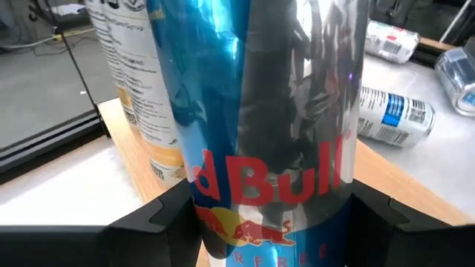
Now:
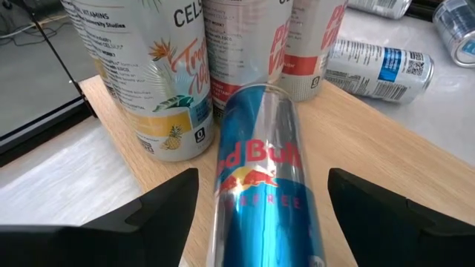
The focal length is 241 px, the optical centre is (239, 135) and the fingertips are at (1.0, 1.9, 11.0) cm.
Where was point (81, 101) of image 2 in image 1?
[96, 121]
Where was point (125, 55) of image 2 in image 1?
[152, 95]
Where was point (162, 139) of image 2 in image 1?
[174, 168]
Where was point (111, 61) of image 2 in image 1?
[139, 98]
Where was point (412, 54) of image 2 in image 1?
[414, 102]
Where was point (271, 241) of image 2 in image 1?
out of view
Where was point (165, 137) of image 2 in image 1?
[176, 167]
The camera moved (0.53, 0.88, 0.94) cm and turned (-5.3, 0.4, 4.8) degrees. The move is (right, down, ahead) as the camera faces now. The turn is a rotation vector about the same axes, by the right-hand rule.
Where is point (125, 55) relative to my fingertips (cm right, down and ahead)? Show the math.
Same point in image 1: (152, 95)
Lens distortion: small
Without the rotation = (152, 95) rotated by (5.3, -0.4, -4.8) degrees = (144, 79)
Parallax in y = 79 − 55 = 24 px
Pixels from centre = 79 − 135 = -56 px
Depth = (focal length × move down − pixels from centre × move ahead) ÷ parallax = (241 × 0.88 − (-56) × 0.94) ÷ 24 = (212.08 − (-52.64)) ÷ 24 = 264.72 ÷ 24 = 11.0 cm
Right of the camera = (x − centre x) × depth ÷ focal length = (125 − 239) × 11.0 ÷ 241 = -5.2 cm
Down from the camera = (y − centre y) × depth ÷ focal length = (55 − 135) × 11.0 ÷ 241 = -3.7 cm
From the fingertips = (right, down, depth) − fingertips = (-5.2, -3.7, 11.0) − (1.0, 1.9, 11.0) = (-6.2, -5.6, 0.0) cm
Would the fingertips close on that exact spot? no
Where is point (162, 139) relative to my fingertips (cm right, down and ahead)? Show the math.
Same point in image 1: (174, 168)
Lens distortion: small
Without the rotation = (174, 168) rotated by (5.3, -0.4, -4.8) degrees = (175, 151)
Parallax in x = 175 − 162 = 13 px
Pixels from centre = 175 − 239 = -64 px
Depth = (focal length × move right − pixels from centre × move ahead) ÷ parallax = (241 × 0.53 − (-64) × 0.94) ÷ 13 = (127.73 − (-60.16)) ÷ 13 = 187.89 ÷ 13 = 14.5 cm
Right of the camera = (x − centre x) × depth ÷ focal length = (162 − 239) × 14.5 ÷ 241 = -4.6 cm
Down from the camera = (y − centre y) × depth ÷ focal length = (139 − 135) × 14.5 ÷ 241 = 0.2 cm
From the fingertips = (right, down, depth) − fingertips = (-4.6, 0.2, 14.5) − (1.0, 1.9, 11.0) = (-5.6, -1.7, 3.5) cm
Would the fingertips close on that exact spot? no
